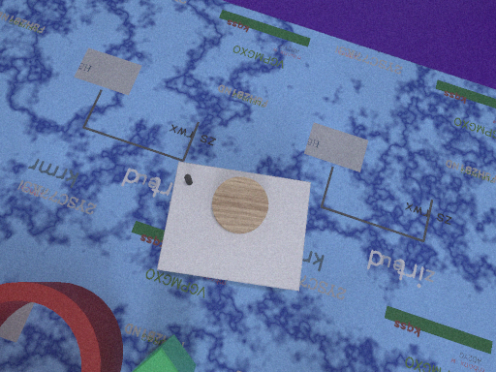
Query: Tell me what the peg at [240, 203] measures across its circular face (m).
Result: Roughly 0.034 meters
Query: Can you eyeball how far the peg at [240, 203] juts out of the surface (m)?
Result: Roughly 0.008 meters
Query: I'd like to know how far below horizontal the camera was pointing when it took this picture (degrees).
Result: Roughly 76 deg
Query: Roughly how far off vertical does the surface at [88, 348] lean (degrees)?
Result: Roughly 90 deg
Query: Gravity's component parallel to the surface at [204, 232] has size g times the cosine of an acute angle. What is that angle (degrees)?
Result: Roughly 90 deg
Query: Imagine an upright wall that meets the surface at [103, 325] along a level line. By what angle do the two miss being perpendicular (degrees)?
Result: Roughly 90 deg
